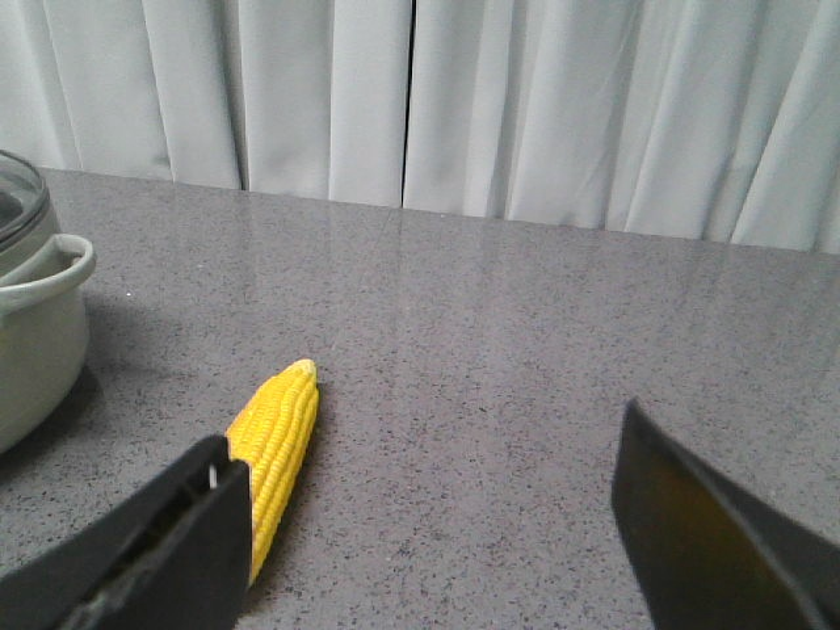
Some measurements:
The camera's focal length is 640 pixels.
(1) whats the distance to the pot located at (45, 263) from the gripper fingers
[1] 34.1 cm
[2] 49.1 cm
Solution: [1]
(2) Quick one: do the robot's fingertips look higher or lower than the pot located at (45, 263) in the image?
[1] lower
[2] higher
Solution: [1]
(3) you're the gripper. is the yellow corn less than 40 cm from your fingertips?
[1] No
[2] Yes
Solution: [2]
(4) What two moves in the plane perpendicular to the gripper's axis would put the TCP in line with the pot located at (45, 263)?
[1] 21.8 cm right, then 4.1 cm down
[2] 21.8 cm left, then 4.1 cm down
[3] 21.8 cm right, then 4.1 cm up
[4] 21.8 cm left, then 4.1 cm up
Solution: [2]
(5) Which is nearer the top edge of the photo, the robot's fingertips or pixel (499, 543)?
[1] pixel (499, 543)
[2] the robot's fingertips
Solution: [2]
